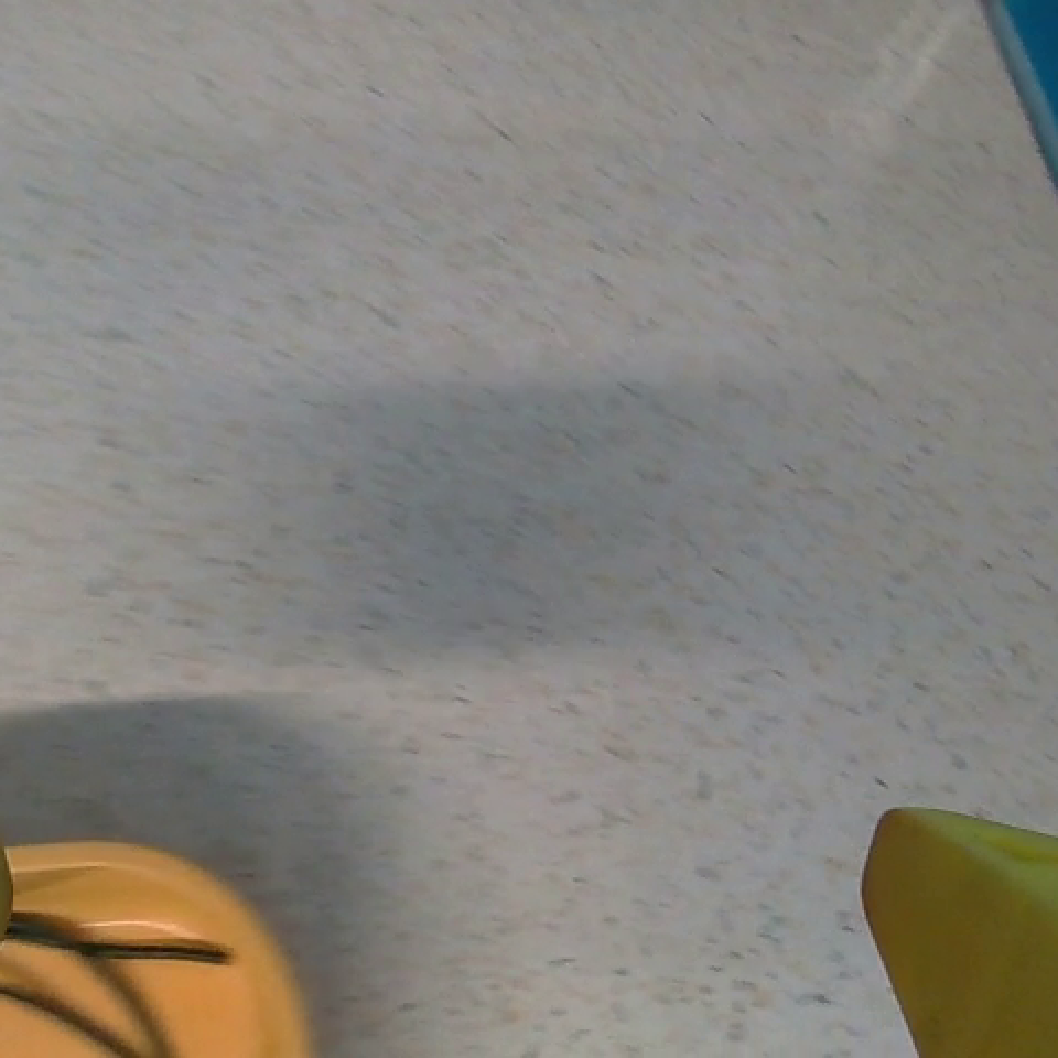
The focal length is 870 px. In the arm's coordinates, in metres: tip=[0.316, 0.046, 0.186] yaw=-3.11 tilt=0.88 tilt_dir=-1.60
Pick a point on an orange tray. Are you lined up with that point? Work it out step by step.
Orange tray: pixel (164, 924)
Going straight down, the gripper lands at: (387, 894)
Gap right in the picture ≈ -0.061 m
Gap up in the picture ≈ -0.008 m
Picture right, in the arm's axes = (cos(yaw), sin(yaw)) = (cos(-3.11), sin(-3.11)) = (-1.000, -0.032)
Picture up, in the arm's axes = (-sin(yaw), cos(yaw)) = (0.032, -1.000)
Move = gap right × picture right + gap up × picture up = -0.061 × (-1.000, -0.032) + (-0.008) × (0.032, -1.000) = (0.061, 0.010) m
Target = tip + move = (0.316, 0.046) + (0.061, 0.010) = (0.377, 0.056) m
Distance to move = √(0.061² + 0.010²) = 0.062 m
Lined up (within 0.02 m)? 0.062 ≥ 0.02, so no
